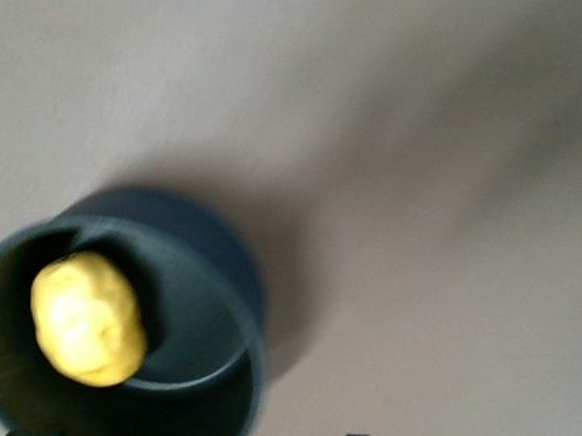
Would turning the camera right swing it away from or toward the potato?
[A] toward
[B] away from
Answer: [B] away from
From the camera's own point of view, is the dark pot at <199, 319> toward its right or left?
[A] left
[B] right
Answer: [A] left
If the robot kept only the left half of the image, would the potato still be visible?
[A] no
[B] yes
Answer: [B] yes
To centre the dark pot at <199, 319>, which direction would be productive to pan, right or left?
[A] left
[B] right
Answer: [A] left
